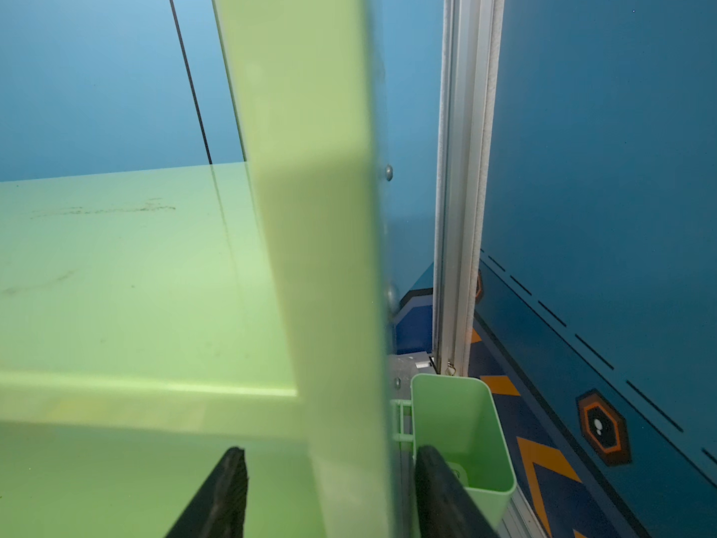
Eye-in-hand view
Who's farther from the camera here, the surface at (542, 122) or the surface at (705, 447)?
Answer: The surface at (542, 122) is the farther one.
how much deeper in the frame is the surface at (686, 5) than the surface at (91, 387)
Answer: Depth difference is 11.1 cm.
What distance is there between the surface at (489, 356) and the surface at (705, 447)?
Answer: Roughly 22.5 cm in a straight line.
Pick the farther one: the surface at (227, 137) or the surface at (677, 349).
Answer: I'd go with the surface at (227, 137).
